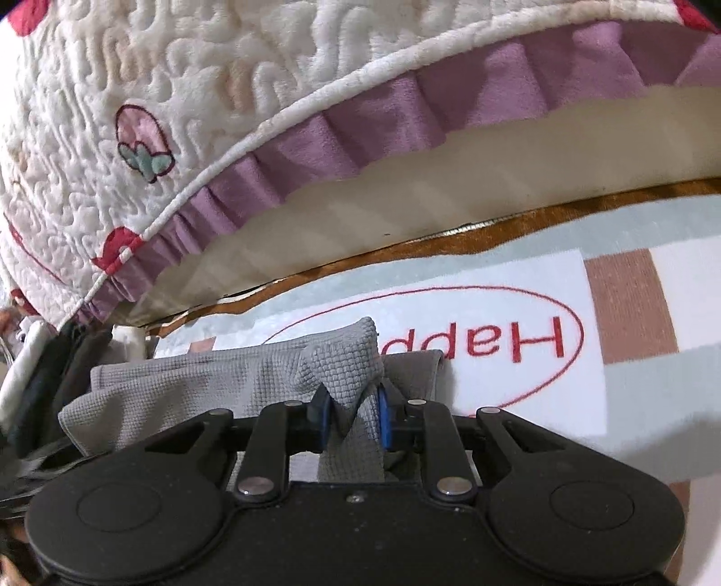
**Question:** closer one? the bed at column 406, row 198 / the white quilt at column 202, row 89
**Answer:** Comparing how far the bed at column 406, row 198 and the white quilt at column 202, row 89 are from the camera, the nearer is the white quilt.

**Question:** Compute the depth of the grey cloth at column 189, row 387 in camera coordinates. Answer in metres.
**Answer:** The grey cloth at column 189, row 387 lies at roughly 0.163 m from the camera.

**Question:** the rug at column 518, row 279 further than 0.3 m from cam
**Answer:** No.

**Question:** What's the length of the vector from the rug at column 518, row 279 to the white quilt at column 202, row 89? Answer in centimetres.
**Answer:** Straight-line distance, the rug at column 518, row 279 to the white quilt at column 202, row 89: 21.8 cm.

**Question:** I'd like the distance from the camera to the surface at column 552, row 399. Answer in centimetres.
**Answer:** The z-distance from the camera to the surface at column 552, row 399 is 14.0 cm.

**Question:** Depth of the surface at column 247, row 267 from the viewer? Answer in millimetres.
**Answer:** The z-distance from the camera to the surface at column 247, row 267 is 331 mm.

